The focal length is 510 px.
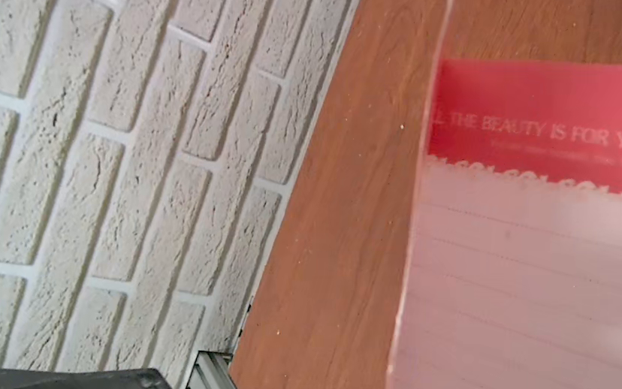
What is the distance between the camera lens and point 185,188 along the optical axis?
23.01 inches

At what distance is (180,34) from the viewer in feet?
1.796

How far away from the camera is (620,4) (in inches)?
10.80

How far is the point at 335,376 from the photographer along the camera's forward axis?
1.337ft

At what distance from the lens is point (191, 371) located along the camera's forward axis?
64.0 cm

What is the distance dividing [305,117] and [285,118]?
0.089ft

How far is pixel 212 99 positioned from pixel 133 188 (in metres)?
0.121

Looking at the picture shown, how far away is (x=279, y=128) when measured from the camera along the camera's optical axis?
0.618m

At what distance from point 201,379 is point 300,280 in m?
0.219

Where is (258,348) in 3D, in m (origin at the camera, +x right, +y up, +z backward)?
(-0.051, -0.148, -0.527)

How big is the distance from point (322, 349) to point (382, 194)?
13.5 cm

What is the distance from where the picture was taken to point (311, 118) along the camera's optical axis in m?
0.634

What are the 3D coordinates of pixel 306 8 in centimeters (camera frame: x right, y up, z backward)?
(-0.2, 20.1, -60.0)

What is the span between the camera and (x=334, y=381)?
408 millimetres

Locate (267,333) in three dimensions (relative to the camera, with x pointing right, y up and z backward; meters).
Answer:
(-0.040, -0.132, -0.517)

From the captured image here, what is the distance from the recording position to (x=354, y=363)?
391mm
